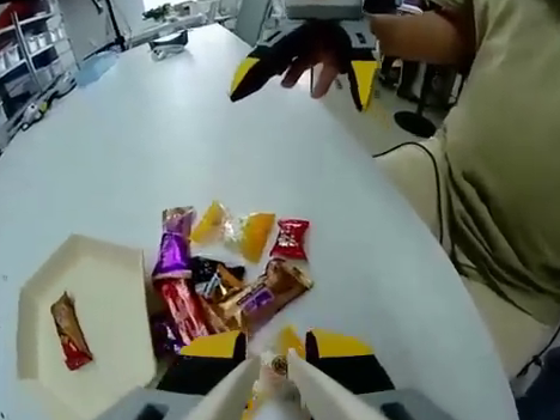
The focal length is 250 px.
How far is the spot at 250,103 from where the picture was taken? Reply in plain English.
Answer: The range from the camera to the spot at 250,103 is 42cm.
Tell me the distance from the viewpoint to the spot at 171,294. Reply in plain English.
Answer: The distance between the camera and the spot at 171,294 comes out to 19cm.
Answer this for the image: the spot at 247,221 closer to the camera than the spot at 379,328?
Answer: no
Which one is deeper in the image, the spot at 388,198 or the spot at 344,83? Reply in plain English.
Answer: Given the spot at 344,83 and the spot at 388,198, the farther one from the lens is the spot at 344,83.
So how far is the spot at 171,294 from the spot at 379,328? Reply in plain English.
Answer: distance from the spot at 171,294 to the spot at 379,328 is roughly 18cm
